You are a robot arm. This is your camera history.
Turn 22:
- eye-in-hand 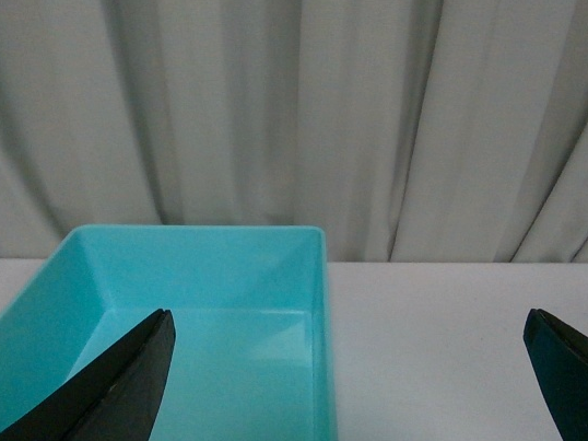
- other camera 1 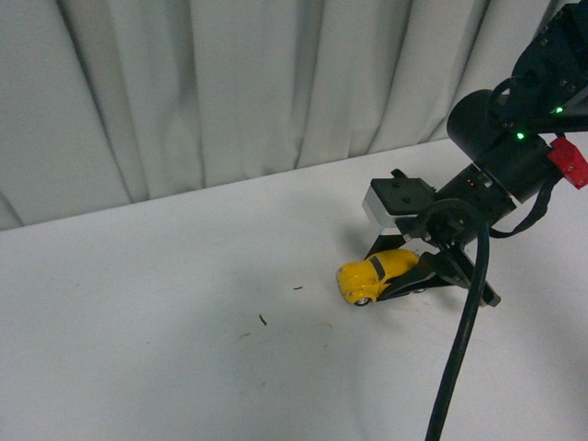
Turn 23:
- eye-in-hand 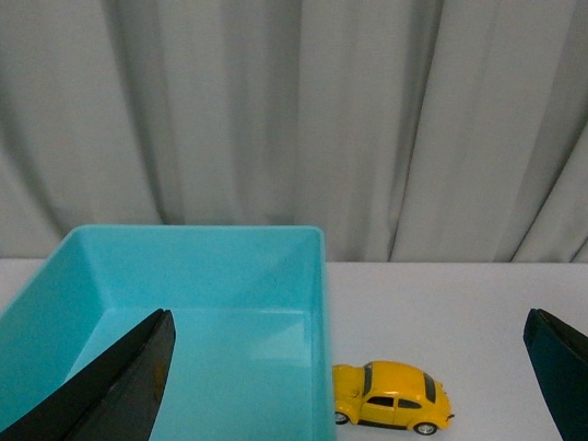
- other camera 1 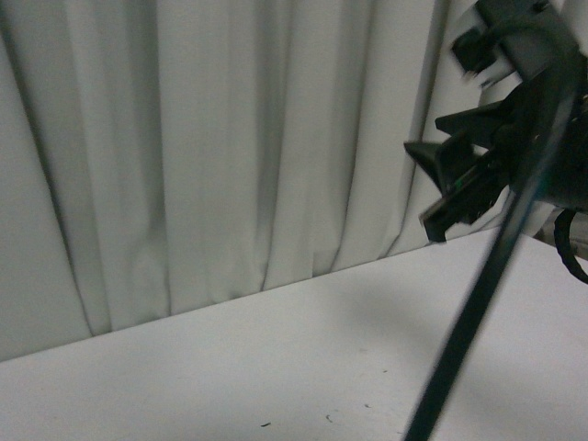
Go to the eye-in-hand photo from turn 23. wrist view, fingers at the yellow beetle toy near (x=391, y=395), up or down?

down

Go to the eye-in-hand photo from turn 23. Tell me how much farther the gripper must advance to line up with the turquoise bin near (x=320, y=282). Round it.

8 inches

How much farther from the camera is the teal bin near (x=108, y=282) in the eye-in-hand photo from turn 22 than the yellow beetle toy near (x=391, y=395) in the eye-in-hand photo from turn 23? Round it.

4 inches

